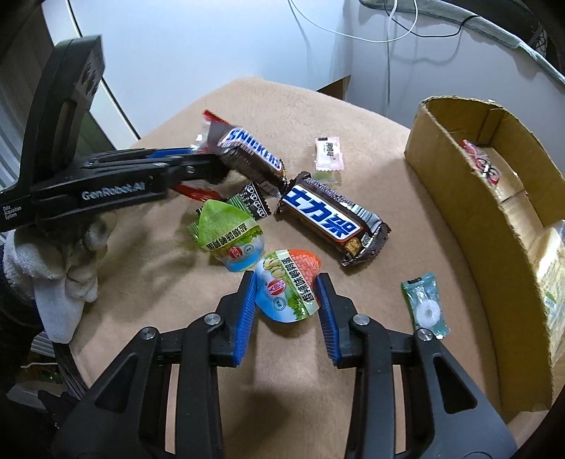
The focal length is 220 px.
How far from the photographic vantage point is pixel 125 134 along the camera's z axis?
10.14 inches

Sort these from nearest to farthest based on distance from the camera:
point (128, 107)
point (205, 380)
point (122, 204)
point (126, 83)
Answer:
point (205, 380) < point (122, 204) < point (126, 83) < point (128, 107)

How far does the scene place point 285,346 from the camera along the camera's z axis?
0.116 m

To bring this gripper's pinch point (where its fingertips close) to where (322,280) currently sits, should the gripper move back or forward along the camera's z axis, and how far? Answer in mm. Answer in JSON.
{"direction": "back", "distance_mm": 21}

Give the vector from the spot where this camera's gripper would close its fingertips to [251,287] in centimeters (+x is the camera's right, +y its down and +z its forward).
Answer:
(-1.8, -0.4, -2.4)

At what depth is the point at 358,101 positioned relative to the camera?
2.056 feet

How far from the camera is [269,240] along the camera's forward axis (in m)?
0.154

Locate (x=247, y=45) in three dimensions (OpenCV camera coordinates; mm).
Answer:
(-69, -335, 304)

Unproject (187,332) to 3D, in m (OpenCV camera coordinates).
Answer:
(-0.036, 0.040, 0.067)

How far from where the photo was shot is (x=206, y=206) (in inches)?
5.11

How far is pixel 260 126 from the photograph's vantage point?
22.9 centimetres

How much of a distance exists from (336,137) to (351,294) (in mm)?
138

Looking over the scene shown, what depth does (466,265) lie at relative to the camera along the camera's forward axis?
0.117 metres

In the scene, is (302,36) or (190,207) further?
(302,36)

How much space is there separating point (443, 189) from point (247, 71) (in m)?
0.397

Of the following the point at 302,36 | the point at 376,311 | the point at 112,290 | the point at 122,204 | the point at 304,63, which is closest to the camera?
the point at 122,204

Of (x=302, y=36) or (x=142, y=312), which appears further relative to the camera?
(x=302, y=36)

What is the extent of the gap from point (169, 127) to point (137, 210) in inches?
6.20

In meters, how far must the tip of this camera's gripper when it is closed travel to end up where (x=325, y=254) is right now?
0.033

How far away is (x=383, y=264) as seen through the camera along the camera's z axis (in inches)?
5.21

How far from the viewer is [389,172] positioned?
170mm

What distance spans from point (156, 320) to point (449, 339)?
0.680ft

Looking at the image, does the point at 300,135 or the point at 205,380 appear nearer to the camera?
the point at 205,380

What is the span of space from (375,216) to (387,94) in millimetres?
600

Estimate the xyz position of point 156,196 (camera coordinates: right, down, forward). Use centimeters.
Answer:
(-6.4, -1.3, 9.5)

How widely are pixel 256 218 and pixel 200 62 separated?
0.312 metres

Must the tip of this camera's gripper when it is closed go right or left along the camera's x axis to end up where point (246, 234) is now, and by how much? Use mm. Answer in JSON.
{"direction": "left", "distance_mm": 25}
